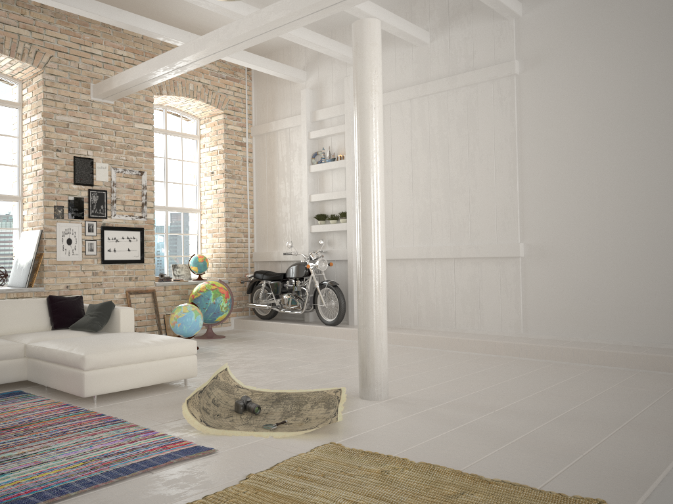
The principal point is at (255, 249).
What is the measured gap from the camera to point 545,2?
698cm

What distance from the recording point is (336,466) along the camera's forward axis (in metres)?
3.18

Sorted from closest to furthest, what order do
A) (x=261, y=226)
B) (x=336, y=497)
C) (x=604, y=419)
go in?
(x=336, y=497) → (x=604, y=419) → (x=261, y=226)

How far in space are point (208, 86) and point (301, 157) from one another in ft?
6.55

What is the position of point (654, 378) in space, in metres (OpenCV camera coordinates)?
(3.66, 1.20, 5.39)

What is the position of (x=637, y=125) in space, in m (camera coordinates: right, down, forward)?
(4.10, -1.33, 6.30)

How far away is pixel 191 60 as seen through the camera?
6823 millimetres

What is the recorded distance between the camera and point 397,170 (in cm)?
837

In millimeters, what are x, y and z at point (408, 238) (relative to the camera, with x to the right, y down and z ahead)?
(2149, -147, 8246)

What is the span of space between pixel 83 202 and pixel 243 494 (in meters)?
6.06

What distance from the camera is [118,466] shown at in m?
3.23

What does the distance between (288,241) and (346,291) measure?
1.18 metres

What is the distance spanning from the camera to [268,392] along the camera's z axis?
16.5 ft

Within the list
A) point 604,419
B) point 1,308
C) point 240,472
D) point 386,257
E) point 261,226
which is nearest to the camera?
point 240,472

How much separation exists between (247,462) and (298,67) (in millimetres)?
7753

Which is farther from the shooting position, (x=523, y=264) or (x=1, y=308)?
(x=523, y=264)

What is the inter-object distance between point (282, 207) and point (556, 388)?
18.7 ft

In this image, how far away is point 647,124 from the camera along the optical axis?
6231mm

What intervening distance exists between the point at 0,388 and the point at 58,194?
3.23 metres

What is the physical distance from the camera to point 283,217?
995 cm

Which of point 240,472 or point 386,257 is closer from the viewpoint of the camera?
point 240,472

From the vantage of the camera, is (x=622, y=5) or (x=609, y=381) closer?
(x=609, y=381)

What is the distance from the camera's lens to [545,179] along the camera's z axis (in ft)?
22.8
